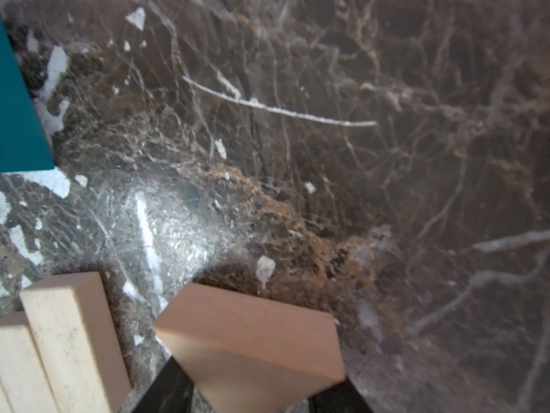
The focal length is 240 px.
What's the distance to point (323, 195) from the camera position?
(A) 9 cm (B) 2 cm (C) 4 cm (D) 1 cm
A
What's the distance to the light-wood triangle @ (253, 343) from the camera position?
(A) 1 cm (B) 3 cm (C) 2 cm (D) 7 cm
D
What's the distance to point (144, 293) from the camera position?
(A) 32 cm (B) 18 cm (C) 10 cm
C
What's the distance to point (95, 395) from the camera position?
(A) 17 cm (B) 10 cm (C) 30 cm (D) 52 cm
B
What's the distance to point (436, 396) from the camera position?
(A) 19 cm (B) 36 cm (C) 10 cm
C
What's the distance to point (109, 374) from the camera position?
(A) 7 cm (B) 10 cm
B
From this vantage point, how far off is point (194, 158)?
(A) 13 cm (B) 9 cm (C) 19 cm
B
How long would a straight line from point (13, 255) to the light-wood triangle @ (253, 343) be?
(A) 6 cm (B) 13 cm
B
